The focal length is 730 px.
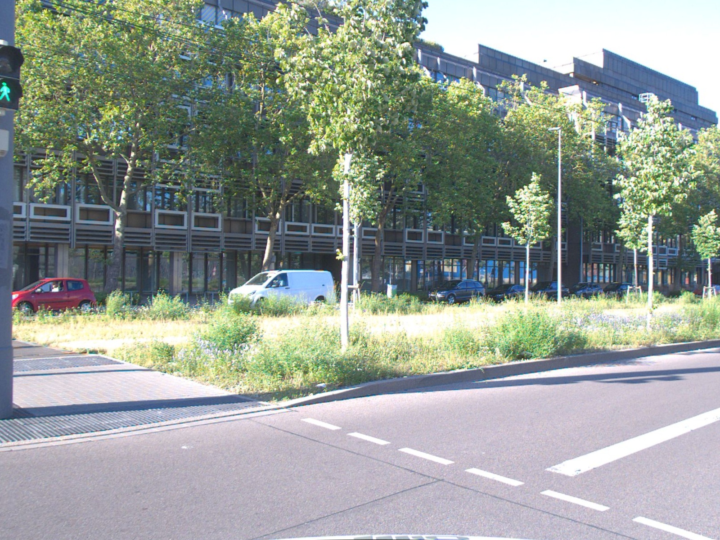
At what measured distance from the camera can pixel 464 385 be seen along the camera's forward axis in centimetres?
969

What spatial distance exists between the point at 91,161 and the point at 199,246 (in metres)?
11.3

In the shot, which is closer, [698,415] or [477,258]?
[698,415]

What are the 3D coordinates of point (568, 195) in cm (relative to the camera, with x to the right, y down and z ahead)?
(1947, -664, 6738)

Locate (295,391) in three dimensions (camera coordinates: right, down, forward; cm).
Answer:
(-75, 134, 847)

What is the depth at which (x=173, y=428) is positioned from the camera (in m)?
6.64

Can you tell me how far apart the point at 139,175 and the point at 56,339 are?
35.2 metres

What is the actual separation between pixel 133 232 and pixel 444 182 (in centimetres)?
2013

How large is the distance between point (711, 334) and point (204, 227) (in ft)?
121

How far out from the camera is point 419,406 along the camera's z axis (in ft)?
26.5

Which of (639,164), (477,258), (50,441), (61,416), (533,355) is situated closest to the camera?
(50,441)

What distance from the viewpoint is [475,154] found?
52.4 m

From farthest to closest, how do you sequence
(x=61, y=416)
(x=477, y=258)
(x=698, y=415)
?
(x=477, y=258) > (x=698, y=415) > (x=61, y=416)

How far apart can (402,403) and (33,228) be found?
39387 mm

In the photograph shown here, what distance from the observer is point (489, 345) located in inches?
484

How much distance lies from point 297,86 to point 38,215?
35.6 meters

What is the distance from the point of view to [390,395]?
876 centimetres

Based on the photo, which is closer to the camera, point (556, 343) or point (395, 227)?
point (556, 343)

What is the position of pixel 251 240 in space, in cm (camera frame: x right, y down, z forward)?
(-760, -197, 5108)

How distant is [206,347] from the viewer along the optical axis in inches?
402

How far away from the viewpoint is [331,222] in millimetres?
60385

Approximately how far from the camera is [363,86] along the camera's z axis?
9994 millimetres

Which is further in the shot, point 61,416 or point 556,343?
point 556,343
